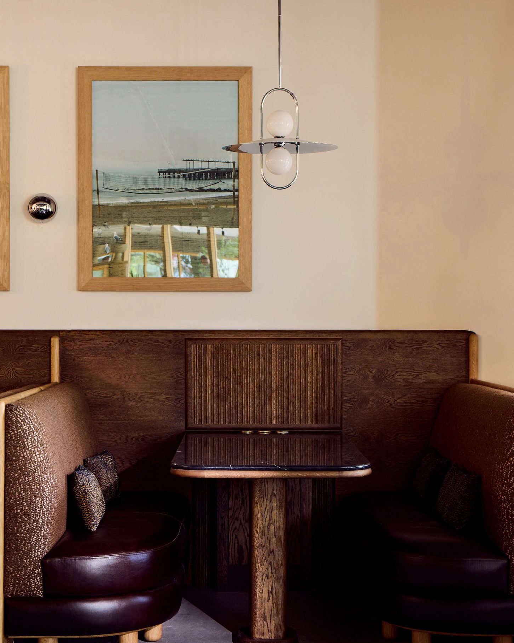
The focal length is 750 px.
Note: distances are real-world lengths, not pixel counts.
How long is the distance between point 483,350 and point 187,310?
5.25 feet

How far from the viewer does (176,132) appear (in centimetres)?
401

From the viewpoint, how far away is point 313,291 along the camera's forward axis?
4.07 meters

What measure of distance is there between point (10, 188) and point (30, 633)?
229 cm

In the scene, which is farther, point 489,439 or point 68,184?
point 68,184

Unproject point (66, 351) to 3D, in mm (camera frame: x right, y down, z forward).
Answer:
(-1026, 163, 4019)

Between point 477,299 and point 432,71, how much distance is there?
1234 mm

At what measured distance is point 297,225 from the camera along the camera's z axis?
13.4 ft

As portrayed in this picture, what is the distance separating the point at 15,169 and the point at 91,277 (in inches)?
27.8

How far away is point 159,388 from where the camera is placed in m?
4.01

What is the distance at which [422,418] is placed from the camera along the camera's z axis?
403 cm

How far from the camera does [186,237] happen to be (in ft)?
13.2

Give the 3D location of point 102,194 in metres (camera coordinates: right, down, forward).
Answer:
(-0.82, -0.68, 4.02)

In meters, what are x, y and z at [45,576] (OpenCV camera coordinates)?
(-0.81, 0.98, 2.85)

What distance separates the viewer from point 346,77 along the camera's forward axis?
13.3 ft

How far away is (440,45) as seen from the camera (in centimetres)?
404

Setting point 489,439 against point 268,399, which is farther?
point 268,399

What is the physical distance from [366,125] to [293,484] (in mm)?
1952

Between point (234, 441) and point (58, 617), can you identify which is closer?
point (58, 617)

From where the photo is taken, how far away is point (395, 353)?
4045 millimetres

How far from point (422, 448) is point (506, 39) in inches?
86.8
